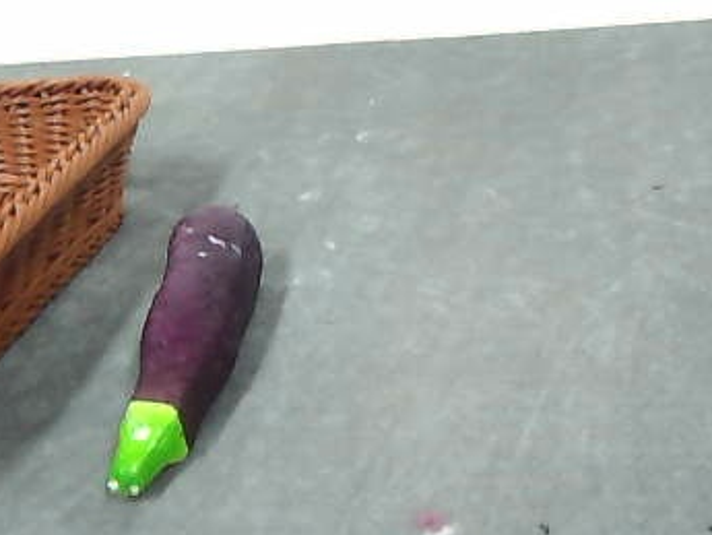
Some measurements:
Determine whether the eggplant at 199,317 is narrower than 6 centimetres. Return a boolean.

True

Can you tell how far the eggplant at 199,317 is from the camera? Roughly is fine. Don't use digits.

Thirty-five centimetres.

